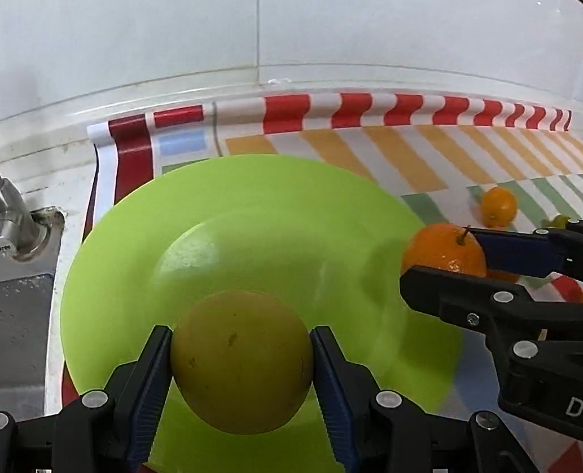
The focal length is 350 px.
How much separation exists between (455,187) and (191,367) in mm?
278

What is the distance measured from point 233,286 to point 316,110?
0.649 feet

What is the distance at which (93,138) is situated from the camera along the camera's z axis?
25.3cm

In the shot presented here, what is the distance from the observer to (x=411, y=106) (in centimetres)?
33.9

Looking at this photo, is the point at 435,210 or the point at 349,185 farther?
the point at 435,210

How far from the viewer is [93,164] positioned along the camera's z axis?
0.893ft

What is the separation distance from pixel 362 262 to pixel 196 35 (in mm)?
224

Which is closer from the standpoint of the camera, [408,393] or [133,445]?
[133,445]

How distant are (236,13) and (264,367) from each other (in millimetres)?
273

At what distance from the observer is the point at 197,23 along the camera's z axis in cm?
24.1

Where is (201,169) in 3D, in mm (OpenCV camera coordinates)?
(-64, -48, 241)

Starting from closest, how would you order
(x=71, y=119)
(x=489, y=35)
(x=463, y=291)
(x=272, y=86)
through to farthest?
1. (x=463, y=291)
2. (x=71, y=119)
3. (x=272, y=86)
4. (x=489, y=35)

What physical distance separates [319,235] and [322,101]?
0.15 m

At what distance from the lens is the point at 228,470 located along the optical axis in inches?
4.49

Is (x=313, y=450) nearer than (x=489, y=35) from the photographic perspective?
Yes

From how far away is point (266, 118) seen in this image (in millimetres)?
305

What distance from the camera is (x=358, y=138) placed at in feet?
1.07

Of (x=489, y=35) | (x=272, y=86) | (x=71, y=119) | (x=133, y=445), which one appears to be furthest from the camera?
(x=489, y=35)

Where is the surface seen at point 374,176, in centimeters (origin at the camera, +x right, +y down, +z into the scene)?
(7.1, -5.1, 28.6)

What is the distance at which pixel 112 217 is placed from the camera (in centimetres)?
19.9

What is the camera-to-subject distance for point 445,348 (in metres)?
0.16

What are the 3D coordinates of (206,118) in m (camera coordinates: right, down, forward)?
(-0.071, -0.103, 0.279)

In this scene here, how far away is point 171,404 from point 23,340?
129mm
